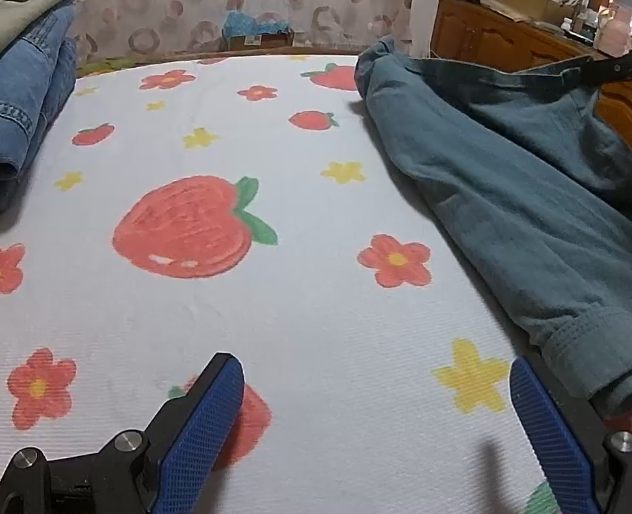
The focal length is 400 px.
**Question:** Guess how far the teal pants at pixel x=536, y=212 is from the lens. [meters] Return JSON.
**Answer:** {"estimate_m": 0.180}

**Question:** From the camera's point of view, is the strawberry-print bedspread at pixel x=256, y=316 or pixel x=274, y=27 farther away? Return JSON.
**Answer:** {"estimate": "pixel x=274, y=27"}

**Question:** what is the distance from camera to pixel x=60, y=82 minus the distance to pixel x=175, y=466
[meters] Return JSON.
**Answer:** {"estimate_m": 0.187}

